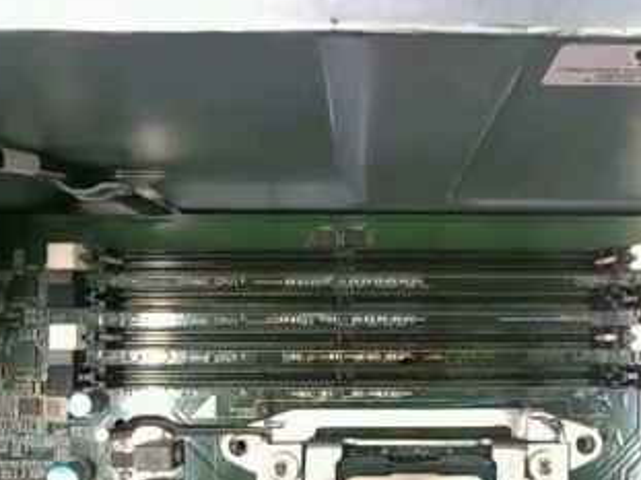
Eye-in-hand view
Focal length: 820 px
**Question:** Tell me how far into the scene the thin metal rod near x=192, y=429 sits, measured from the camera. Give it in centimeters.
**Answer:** roughly 21.9 cm

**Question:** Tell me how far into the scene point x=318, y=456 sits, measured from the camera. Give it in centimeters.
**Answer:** roughly 21.0 cm

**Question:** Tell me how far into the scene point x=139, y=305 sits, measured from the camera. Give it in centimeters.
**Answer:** roughly 22.2 cm

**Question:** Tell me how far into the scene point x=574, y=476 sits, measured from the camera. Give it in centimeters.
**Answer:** roughly 21.3 cm

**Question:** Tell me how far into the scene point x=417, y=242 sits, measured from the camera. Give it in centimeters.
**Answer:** roughly 22.2 cm

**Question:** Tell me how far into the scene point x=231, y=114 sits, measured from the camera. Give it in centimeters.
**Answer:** roughly 14.9 cm

